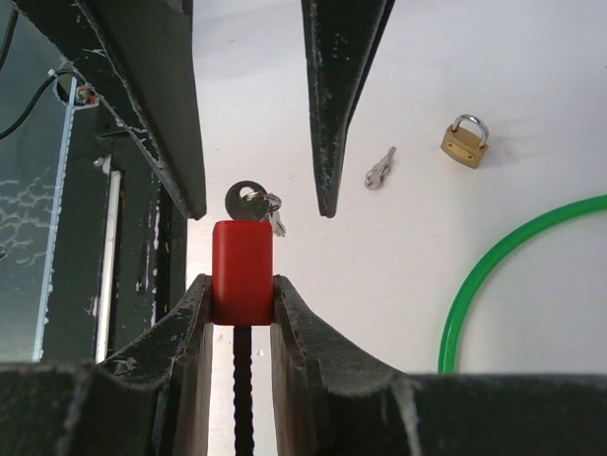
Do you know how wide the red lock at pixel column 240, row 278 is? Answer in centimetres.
approximately 1.7cm
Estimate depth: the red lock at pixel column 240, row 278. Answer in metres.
approximately 0.122m
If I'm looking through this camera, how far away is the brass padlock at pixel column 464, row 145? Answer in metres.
approximately 0.364m
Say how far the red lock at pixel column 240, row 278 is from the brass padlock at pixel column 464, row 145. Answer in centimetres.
approximately 32.0cm
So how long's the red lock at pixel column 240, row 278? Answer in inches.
approximately 1.2in
